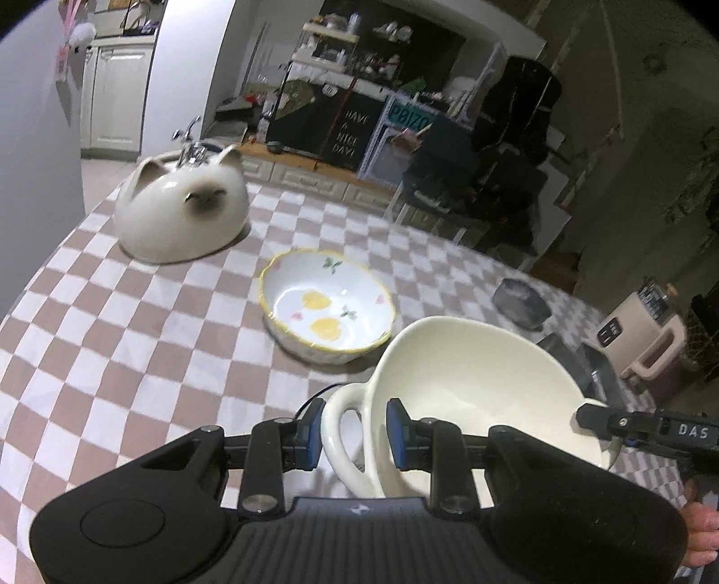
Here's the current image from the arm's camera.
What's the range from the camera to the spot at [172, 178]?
approximately 0.291 m
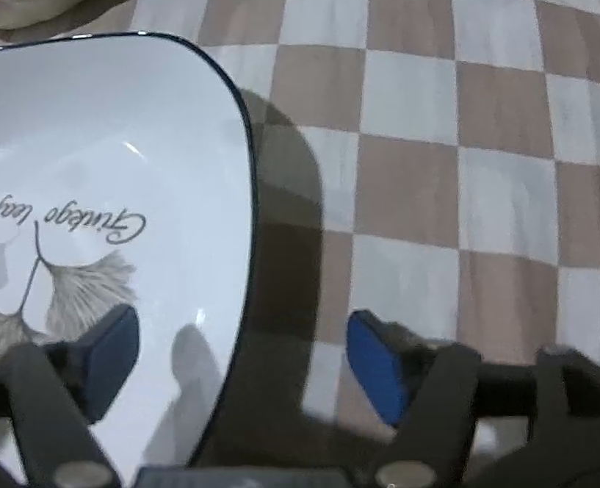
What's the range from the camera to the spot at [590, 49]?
approximately 0.184 m
